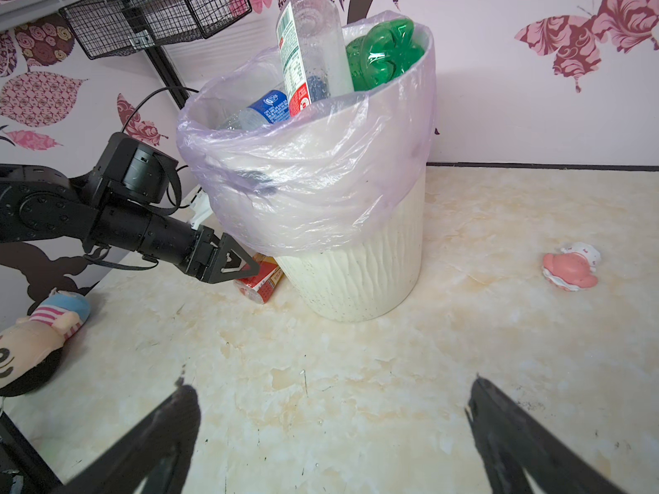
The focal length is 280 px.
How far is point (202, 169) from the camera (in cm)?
24.8
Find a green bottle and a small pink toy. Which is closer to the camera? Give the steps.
Green bottle: at (382, 54), depth ≈ 27.0 cm
Small pink toy: at (567, 269), depth ≈ 36.6 cm
Comparison: 27.0 < 36.6
Closer: green bottle
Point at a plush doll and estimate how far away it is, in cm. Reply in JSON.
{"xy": [16, 362], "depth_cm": 45.1}
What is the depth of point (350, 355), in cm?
39.5
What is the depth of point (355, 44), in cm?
29.7
